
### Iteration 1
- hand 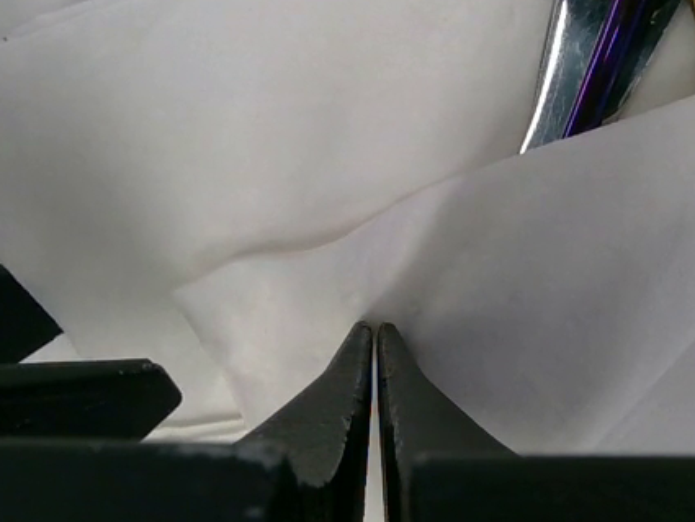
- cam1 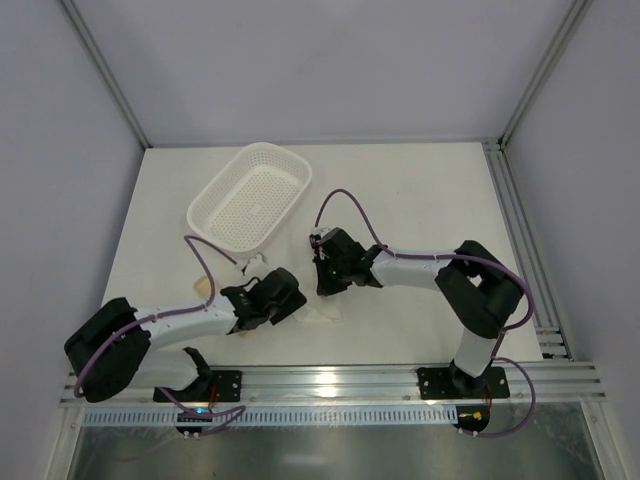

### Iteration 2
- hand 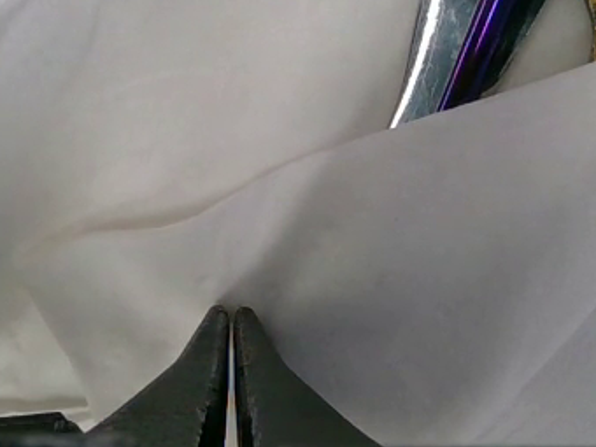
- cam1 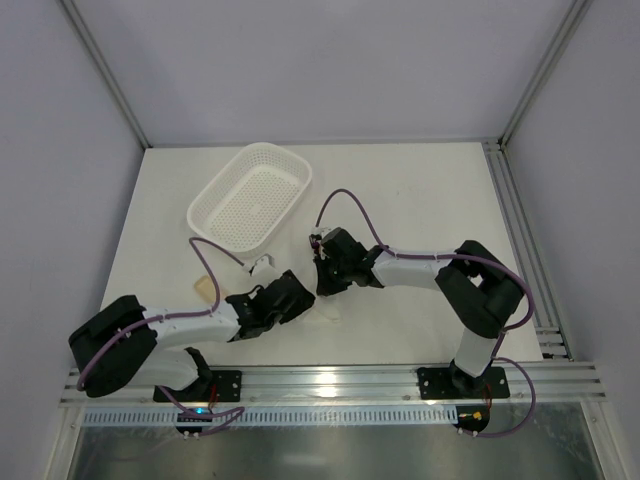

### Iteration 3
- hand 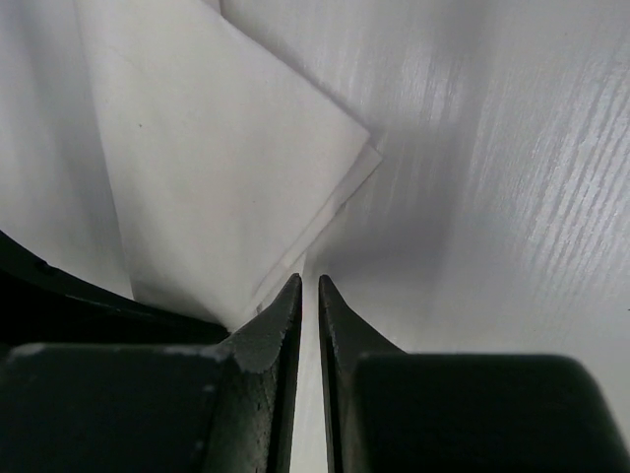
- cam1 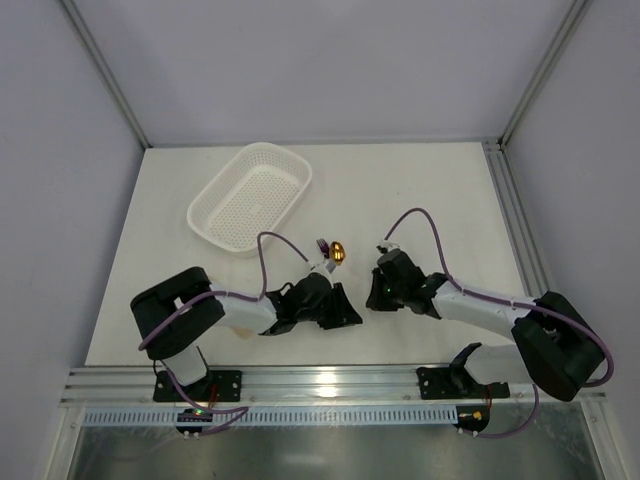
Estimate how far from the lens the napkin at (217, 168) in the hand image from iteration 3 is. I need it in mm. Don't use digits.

one hundred fifty-three millimetres

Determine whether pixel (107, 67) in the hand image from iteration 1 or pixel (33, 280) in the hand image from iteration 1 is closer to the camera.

pixel (107, 67) in the hand image from iteration 1

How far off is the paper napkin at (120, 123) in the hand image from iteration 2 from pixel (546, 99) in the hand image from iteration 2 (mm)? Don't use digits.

eighty-two millimetres

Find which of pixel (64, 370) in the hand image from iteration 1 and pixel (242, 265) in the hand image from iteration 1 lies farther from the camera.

pixel (242, 265) in the hand image from iteration 1

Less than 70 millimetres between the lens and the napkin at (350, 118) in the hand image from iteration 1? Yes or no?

no

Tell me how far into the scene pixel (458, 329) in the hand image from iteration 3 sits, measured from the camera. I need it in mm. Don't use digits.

one hundred forty millimetres

